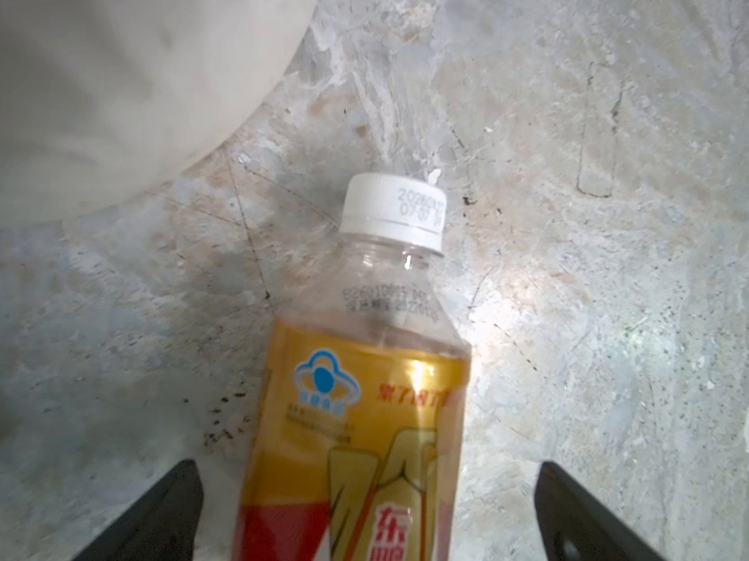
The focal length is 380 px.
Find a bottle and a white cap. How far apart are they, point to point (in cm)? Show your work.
Bottle: pixel (343, 522), depth ~ 8.3 cm
White cap: pixel (396, 207), depth ~ 10.0 cm
Difference across the image ~ 6.8 cm
Depth difference = 10.0 - 8.3 = 1.7 cm
Straight-line distance = sqrt(difference across the image**2 + depth difference**2) = sqrt(6.8**2 + 1.7**2) = 7.0 cm
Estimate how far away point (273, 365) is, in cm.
9.9
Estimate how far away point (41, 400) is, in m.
0.119
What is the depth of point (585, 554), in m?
0.074
